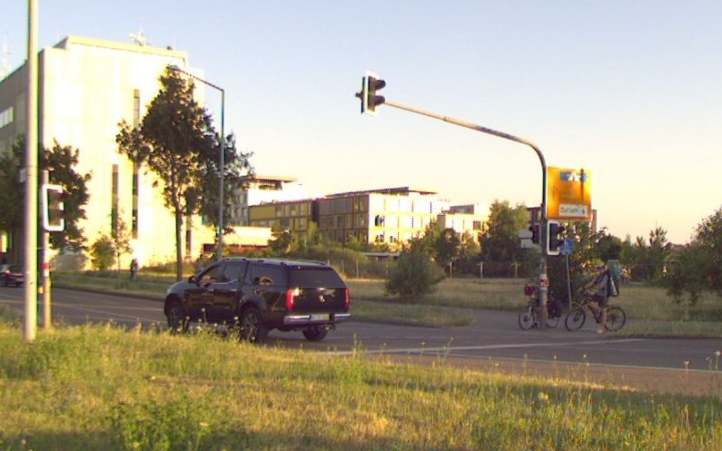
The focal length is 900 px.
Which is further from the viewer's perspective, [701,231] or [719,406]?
[701,231]

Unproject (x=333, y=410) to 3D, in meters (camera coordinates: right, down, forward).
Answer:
(-0.23, 1.62, 8.17)

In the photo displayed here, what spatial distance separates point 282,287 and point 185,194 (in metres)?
26.0

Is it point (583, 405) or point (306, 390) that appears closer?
point (583, 405)

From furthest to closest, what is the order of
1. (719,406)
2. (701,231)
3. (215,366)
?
(701,231) → (215,366) → (719,406)

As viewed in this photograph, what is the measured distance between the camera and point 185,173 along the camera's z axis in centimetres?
4405

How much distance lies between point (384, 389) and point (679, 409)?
2.74 m

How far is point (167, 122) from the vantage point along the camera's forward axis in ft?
151

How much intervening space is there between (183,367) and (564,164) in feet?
57.0

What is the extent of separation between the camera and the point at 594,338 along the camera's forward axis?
21.8m

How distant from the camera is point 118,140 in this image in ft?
149

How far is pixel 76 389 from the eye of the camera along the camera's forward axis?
9.08m

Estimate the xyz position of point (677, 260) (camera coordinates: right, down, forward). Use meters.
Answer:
(11.39, 1.21, 31.51)

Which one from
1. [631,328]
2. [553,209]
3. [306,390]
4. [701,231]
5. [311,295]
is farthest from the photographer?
[701,231]

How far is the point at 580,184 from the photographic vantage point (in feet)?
86.6

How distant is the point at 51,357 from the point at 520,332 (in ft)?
52.3

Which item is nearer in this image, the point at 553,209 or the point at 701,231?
the point at 553,209

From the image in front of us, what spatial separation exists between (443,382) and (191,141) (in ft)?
123

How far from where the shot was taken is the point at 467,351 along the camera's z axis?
1700cm

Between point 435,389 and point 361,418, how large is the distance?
179cm

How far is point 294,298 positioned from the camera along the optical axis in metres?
18.5

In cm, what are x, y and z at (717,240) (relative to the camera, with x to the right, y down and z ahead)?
(1326, 53, 3247)

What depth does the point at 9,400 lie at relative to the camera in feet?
27.5
